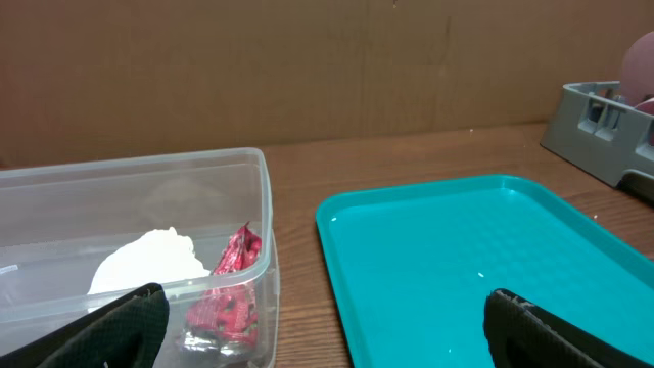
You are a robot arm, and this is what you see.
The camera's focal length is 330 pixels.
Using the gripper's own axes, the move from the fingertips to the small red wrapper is 3 inches to the left, 4 inches down and 3 inches forward.
